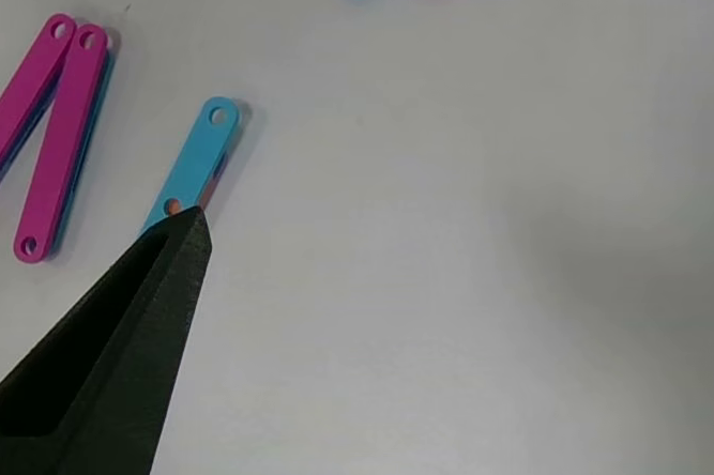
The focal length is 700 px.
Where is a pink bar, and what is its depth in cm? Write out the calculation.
Pixel: (58, 158)
Opposite edges: (29, 262), (95, 26)
Size in pixels = √((95 - 29)² + (262 - 26)²) = 245 px
Real size ≈ 12.9 cm
Distance = focal length · real size / size in pixels = 700 · 12.9 / 245 = 36.9 cm
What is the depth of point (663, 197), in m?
0.303
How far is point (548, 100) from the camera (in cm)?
32.0
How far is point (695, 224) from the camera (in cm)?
29.8
